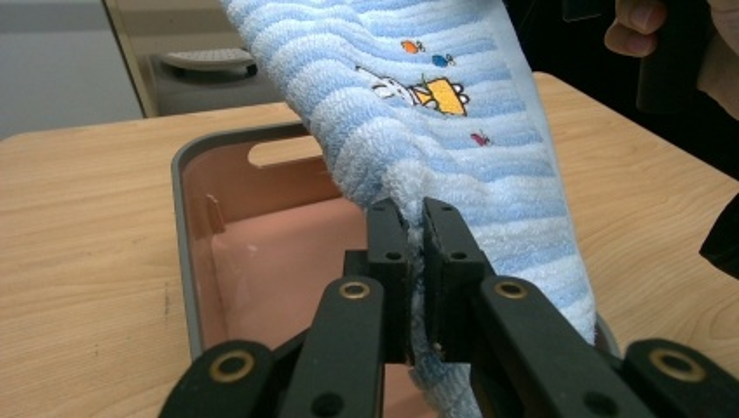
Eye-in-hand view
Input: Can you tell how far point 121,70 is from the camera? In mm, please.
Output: about 1189 millimeters
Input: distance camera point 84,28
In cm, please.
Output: about 108.2 centimeters
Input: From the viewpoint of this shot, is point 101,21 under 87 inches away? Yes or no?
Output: yes
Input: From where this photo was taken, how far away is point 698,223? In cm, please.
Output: about 40.1 centimeters
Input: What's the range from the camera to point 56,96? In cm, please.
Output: about 115.3 centimeters
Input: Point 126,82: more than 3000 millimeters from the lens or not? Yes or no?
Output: no
